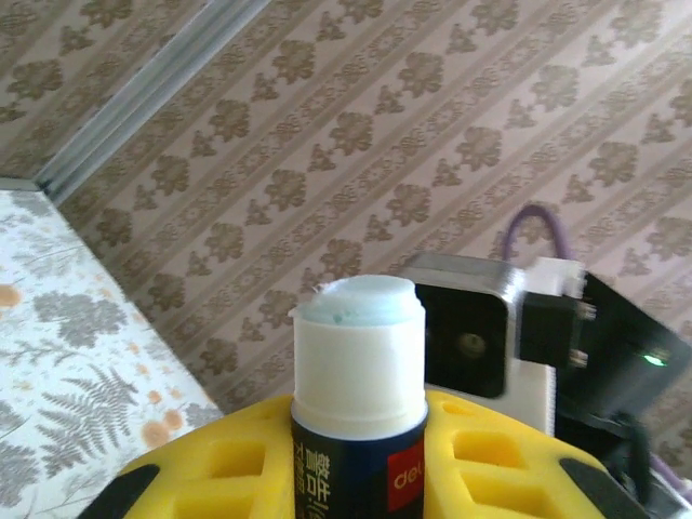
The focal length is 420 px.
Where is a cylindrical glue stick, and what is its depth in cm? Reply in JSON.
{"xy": [359, 411], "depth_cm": 6.6}
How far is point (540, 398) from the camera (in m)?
0.134
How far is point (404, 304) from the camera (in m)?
0.069
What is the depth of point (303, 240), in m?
0.677
